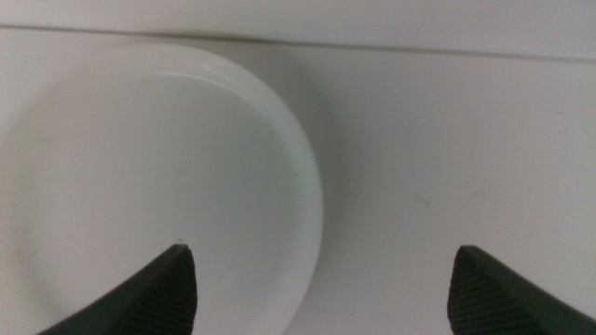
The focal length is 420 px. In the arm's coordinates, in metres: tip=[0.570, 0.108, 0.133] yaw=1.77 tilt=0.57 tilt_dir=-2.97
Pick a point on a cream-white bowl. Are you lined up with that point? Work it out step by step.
Cream-white bowl: pixel (157, 181)
Where the gripper would land: (305, 272)
Gap right in the image ≈ -0.087 m
Gap up in the image ≈ 0.052 m
Image right, in the arm's axes = (cos(yaw), sin(yaw)) = (cos(1.77), sin(1.77)) = (-0.198, 0.980)
Image up, in the arm's axes = (-sin(yaw), cos(yaw)) = (-0.980, -0.198)
Move = gap right × image right + gap up × image up = -0.087 × (-0.198, 0.980) + 0.052 × (-0.980, -0.198) = (-0.034, -0.096) m
New position = tip + move = (0.570, 0.108) + (-0.034, -0.096) = (0.536, 0.012) m
Distance to move = √((-0.034)² + (-0.096)²) = 0.102 m
Lined up (within 0.02 m)? 0.102 ≥ 0.02, so no
